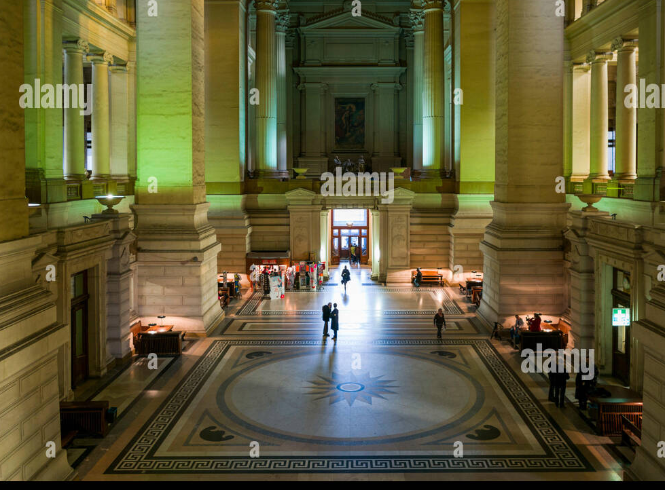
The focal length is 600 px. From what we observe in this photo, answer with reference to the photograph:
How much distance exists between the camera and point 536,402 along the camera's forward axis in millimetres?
14234

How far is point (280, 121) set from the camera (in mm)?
39962

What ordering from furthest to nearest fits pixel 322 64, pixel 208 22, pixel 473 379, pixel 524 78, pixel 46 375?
1. pixel 322 64
2. pixel 208 22
3. pixel 524 78
4. pixel 473 379
5. pixel 46 375

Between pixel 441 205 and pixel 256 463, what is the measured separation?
23.5 meters

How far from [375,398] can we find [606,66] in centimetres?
2405

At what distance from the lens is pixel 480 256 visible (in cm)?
3088

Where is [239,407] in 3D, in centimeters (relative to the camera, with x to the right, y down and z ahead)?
(-212, 372, 1413)

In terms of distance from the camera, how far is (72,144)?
26.6m

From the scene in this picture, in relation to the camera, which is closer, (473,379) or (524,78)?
(473,379)

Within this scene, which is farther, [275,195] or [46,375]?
[275,195]

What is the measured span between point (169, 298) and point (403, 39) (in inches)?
1150

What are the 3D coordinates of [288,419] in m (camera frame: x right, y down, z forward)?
(-0.95, 3.78, 13.37)

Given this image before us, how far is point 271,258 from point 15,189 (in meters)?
21.5

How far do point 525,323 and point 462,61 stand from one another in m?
15.2

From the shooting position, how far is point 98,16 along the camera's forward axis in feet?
91.1

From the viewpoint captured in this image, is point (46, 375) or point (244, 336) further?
point (244, 336)

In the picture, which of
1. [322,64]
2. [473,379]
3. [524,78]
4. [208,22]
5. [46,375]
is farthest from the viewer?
[322,64]

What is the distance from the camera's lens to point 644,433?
9.62 m

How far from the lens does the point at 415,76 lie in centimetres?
3767

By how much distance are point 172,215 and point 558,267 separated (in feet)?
43.0

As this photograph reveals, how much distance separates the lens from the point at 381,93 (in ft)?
141

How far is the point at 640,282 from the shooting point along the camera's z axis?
1478 centimetres

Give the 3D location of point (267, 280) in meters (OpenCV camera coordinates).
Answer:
(-2.99, 1.64, 28.33)
